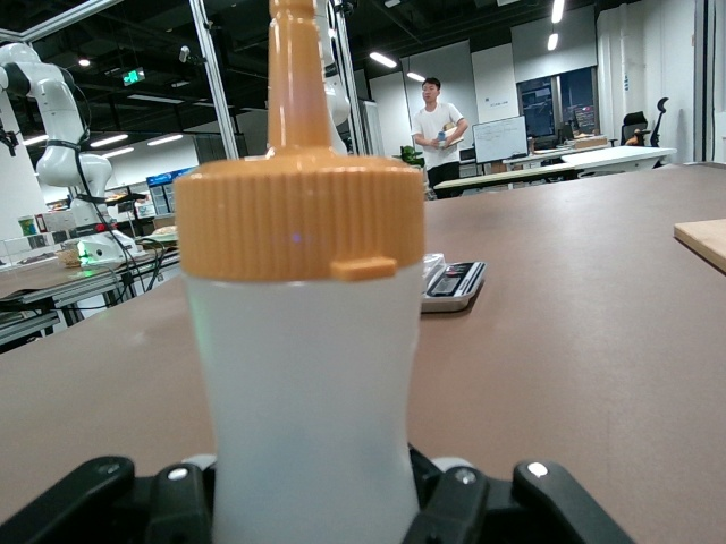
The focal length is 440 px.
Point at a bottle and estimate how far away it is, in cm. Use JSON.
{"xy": [301, 238], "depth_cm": 6.9}
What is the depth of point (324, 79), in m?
0.089
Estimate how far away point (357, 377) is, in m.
0.075
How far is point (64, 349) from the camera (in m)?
0.577
